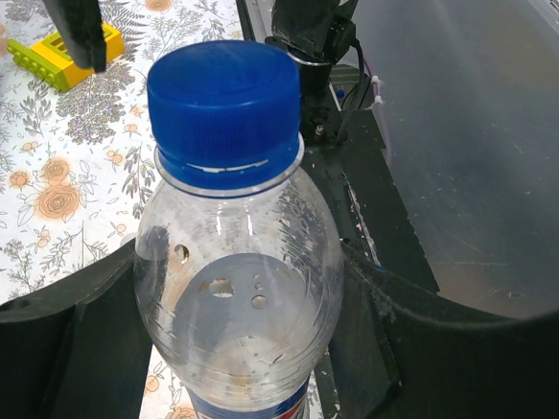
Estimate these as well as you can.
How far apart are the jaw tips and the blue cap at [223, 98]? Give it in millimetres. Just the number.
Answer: 92
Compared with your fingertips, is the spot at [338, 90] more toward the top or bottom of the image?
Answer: Top
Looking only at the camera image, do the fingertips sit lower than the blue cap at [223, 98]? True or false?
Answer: True
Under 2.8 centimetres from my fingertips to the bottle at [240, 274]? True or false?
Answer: False
